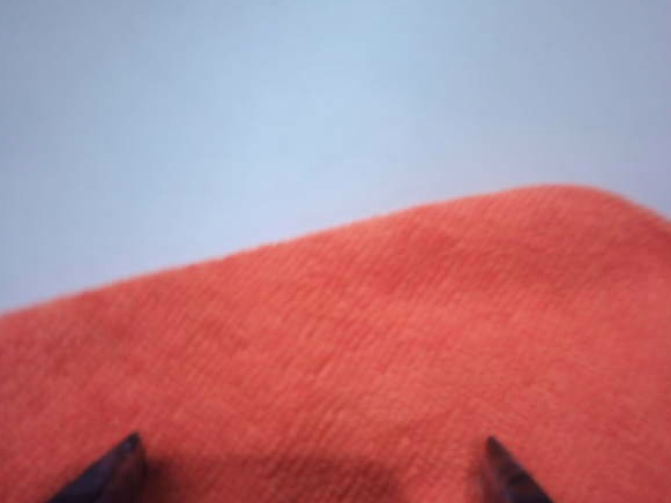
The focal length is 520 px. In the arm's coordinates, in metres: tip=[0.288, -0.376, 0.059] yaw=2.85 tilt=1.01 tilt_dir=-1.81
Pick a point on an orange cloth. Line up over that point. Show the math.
Orange cloth: pixel (327, 375)
Where the gripper would land: (320, 465)
Offset right in the image ~ 0.000 m
Offset up in the image ~ 0.019 m
Image right, in the arm's axes = (cos(yaw), sin(yaw)) = (cos(2.85), sin(2.85)) = (-0.958, 0.287)
Image up, in the arm's axes = (-sin(yaw), cos(yaw)) = (-0.287, -0.958)
Move = offset right * image right + offset up * image up = 0.000 * (-0.958, 0.287) + 0.019 * (-0.287, -0.958) = (-0.005, -0.018) m
New position = tip + move = (0.288, -0.376) + (-0.005, -0.018) = (0.283, -0.394) m
Distance to move = sqrt((-0.005)**2 + (-0.018)**2) = 0.019 m
Already lined up (within 0.02 m)? 0.019 < 0.02, so yes
